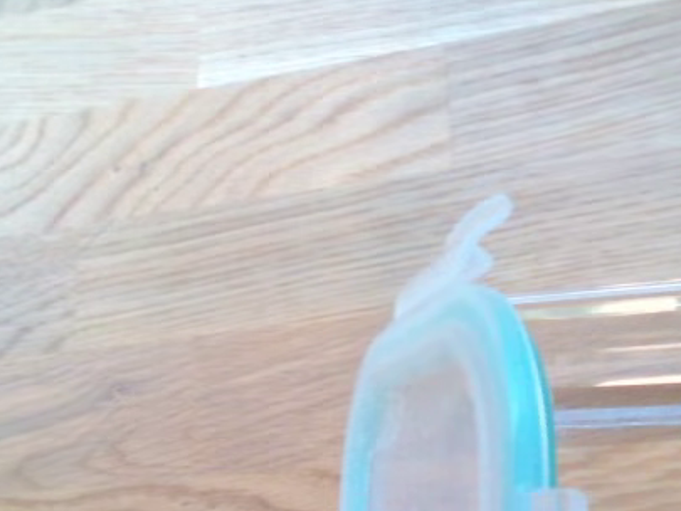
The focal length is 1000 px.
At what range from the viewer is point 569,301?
0.333 meters

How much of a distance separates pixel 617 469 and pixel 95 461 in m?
0.182

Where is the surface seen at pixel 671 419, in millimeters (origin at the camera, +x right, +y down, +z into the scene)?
(103, 51, 314)

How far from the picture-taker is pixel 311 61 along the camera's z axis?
1.277 feet

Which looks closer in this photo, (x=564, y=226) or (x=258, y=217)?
(x=564, y=226)

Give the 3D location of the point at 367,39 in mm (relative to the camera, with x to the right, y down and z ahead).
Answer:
(10, -83, 385)

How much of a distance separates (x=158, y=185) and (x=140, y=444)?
10.0 cm

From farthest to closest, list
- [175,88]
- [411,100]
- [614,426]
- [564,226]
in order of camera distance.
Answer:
[175,88] > [411,100] > [564,226] > [614,426]

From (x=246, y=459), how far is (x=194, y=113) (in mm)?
138

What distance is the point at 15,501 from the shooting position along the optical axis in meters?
0.369

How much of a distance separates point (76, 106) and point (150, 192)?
0.055m

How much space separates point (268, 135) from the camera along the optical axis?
15.15 inches

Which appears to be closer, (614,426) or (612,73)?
(614,426)

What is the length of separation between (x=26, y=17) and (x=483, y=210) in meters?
0.220

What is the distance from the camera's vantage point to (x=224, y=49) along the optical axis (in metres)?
0.402

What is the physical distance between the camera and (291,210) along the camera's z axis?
37.3 cm

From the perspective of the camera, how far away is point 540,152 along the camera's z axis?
35.2 centimetres

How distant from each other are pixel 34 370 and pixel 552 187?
0.668 feet

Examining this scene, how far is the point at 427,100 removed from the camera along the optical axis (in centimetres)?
37.0

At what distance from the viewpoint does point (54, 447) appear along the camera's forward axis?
0.371 meters

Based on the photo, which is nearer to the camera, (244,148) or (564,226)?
(564,226)

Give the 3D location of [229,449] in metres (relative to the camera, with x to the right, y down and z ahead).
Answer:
(-0.039, 0.068, 0.352)

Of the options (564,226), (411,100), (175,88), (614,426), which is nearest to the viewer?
(614,426)
